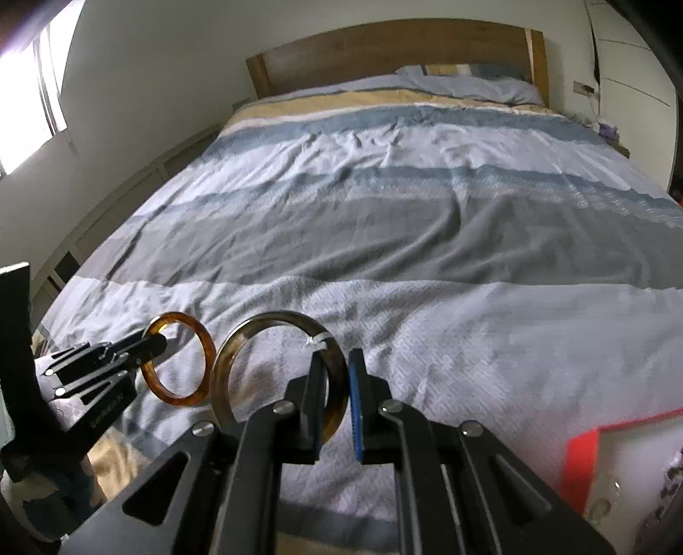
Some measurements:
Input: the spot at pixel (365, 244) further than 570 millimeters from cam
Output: no
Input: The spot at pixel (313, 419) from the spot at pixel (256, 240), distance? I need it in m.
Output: 0.28 meters
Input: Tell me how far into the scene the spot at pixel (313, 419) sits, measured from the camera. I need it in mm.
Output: 73 millimeters
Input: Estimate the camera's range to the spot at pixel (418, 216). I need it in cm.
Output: 28 centimeters
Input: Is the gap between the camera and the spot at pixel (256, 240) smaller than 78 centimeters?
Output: yes
